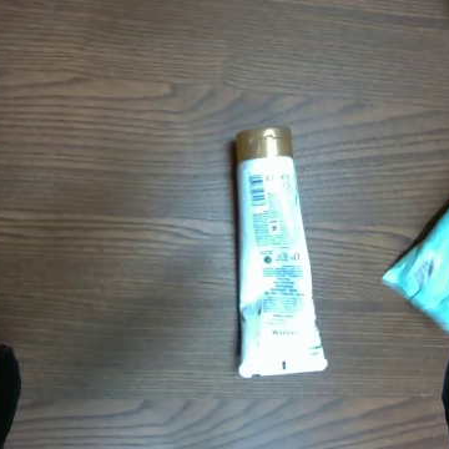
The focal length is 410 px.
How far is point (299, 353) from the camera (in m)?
0.341
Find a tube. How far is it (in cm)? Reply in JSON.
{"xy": [282, 348], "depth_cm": 34.1}
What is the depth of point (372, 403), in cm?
38.1
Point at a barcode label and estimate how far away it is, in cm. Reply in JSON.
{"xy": [255, 180], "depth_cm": 33.0}
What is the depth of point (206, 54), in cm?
37.2
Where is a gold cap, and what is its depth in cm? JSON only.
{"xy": [263, 142], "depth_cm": 33.1}
